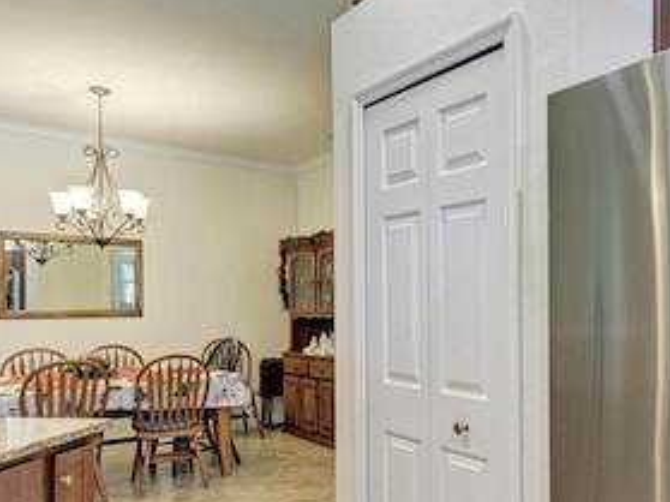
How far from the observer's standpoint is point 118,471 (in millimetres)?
5371

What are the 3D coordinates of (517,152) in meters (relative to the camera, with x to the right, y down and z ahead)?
(0.53, -0.28, 1.88)

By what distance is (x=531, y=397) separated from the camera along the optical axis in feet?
5.86

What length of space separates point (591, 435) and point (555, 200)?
1.71ft

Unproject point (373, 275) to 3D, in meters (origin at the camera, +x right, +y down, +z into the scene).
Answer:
(0.16, 0.10, 2.53)

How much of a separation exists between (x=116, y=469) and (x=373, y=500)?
3591 mm

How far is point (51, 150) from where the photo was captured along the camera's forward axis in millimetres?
6146

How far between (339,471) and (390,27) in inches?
67.5

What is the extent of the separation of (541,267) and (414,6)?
1.07 m

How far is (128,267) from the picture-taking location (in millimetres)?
6426

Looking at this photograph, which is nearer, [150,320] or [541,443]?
[541,443]

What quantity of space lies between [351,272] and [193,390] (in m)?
2.61

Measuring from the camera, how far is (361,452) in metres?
2.53

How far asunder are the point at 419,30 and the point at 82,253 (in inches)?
185

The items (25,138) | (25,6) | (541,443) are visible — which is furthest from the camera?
(25,138)

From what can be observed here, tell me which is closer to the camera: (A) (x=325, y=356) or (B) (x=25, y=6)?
(B) (x=25, y=6)

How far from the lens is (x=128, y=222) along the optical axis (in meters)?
5.88

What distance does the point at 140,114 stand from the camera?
5.61 meters

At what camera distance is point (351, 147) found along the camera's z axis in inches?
104

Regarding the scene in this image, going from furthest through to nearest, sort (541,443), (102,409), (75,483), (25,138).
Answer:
(25,138)
(102,409)
(75,483)
(541,443)

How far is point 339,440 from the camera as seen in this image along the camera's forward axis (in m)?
2.68

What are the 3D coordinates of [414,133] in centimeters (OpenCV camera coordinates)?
(29, -40, 235)

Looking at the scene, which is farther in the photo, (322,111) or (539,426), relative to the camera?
(322,111)
